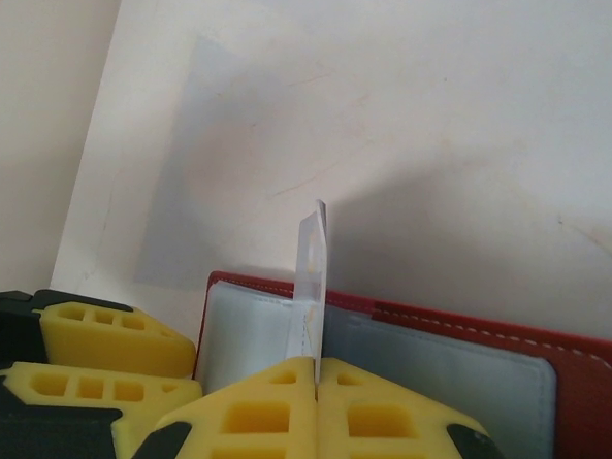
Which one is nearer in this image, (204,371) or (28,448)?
(28,448)

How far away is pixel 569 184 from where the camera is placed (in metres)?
0.084

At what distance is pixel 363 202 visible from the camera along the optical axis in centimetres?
12.9

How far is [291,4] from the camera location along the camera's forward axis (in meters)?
0.188

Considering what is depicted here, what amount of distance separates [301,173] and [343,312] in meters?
0.061

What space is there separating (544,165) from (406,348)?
0.173ft

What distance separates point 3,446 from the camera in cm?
10.7

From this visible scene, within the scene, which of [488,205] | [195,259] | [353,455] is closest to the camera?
[353,455]

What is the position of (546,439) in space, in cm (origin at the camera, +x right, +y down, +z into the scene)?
(4.5, 3.9, 7.3)

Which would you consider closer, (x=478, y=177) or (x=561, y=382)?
(x=561, y=382)

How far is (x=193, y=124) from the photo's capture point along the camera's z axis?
25.1cm

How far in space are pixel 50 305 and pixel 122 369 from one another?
0.128 ft

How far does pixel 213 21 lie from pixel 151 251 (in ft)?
0.503

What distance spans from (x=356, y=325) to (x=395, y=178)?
1.75 inches

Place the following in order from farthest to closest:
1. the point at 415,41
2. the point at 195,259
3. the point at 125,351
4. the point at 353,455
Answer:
the point at 195,259
the point at 125,351
the point at 415,41
the point at 353,455

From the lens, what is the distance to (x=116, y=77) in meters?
0.454

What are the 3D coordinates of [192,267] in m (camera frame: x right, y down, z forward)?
(-0.060, 0.020, 0.214)

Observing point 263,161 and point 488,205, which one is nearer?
point 488,205

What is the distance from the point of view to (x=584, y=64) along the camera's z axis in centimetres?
8.7

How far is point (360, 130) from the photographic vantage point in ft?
0.449

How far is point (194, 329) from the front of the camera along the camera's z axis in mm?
200

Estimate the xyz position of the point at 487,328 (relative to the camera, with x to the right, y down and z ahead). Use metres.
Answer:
(0.040, 0.022, 0.087)

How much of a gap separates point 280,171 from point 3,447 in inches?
4.86
